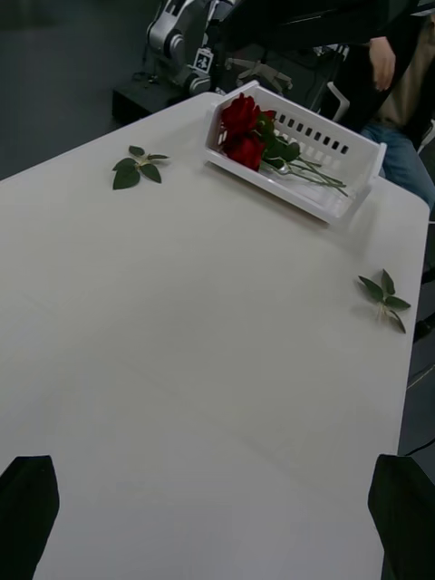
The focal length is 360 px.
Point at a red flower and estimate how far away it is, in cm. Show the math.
Position in the image: (249, 151)
Endpoints: (238, 162), (252, 134)
Span in pixels = √((252 - 238)² + (162 - 134)²) = 31 px
Real span ≈ 6.6 cm
Depth = focal length × real span / span in pixels = 360 × 6.6 / 31 = 76.6 cm
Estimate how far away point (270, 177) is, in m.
0.804
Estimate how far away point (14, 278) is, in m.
0.474
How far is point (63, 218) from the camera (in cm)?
56.9
